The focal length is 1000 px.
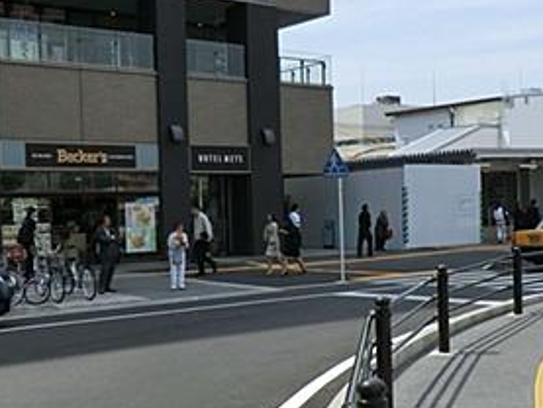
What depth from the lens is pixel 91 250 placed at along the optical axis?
2912cm

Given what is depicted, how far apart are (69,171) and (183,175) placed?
349 cm

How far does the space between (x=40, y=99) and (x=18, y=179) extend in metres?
2.26

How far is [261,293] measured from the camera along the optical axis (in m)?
21.0

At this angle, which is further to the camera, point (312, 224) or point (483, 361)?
point (312, 224)

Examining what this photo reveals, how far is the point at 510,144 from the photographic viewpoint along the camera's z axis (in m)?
59.7

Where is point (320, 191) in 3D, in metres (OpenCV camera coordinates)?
(1.89, -0.48, 38.57)

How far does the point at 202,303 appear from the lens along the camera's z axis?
1952 cm

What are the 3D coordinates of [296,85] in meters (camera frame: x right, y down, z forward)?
(0.91, -4.09, 35.08)

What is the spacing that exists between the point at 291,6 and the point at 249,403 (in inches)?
1067

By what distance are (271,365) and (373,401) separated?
752cm

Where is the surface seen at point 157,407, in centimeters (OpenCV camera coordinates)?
(-100, 181, 905)

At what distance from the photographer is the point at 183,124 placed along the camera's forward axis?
31138 mm

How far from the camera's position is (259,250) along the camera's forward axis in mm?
32916

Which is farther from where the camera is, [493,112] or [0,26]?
[493,112]

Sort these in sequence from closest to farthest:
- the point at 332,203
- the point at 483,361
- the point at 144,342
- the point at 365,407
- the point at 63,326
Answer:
the point at 365,407
the point at 483,361
the point at 144,342
the point at 63,326
the point at 332,203

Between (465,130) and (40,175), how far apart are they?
1309 inches

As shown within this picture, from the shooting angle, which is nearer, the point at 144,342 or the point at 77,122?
the point at 144,342

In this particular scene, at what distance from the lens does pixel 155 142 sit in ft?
100

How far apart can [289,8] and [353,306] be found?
761 inches

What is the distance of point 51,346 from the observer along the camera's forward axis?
1382 cm

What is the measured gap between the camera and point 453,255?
105 feet

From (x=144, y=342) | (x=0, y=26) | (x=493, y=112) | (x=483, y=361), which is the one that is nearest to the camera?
(x=483, y=361)
